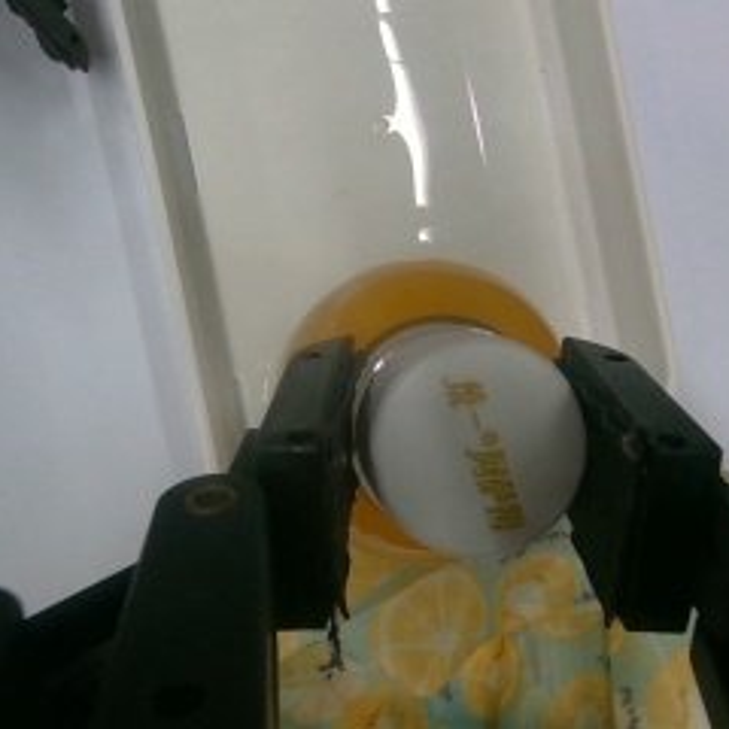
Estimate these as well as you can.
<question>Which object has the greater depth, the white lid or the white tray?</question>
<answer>The white tray.</answer>
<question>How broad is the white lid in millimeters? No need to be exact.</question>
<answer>31 mm.</answer>
